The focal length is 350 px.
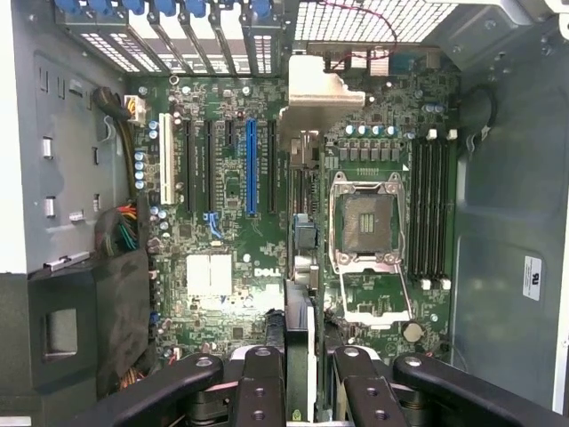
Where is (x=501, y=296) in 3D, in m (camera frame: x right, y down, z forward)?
(0.177, 0.064, 0.282)

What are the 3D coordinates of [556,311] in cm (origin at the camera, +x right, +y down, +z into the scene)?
(17.1, 5.9, 21.7)

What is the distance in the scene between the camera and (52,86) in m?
0.23

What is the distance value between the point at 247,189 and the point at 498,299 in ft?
0.79

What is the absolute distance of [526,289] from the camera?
0.25 meters

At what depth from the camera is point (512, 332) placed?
10.46 inches

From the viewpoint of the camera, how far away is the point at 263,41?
254mm

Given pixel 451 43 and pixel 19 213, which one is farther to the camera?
pixel 451 43

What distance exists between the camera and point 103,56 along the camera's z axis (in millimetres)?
282

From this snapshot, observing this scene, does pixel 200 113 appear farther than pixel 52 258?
Yes

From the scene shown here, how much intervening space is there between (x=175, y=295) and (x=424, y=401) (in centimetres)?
30.2

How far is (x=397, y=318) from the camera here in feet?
1.03

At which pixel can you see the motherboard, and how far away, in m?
(221,267), 0.349 m

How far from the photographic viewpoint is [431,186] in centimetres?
35.1

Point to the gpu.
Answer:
[302, 311]

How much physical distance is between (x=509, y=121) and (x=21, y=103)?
0.34m

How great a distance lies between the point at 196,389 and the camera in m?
0.09

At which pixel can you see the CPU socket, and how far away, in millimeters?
(366, 222), 352 millimeters

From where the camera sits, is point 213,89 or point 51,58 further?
point 213,89

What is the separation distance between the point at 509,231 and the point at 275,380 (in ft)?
0.85
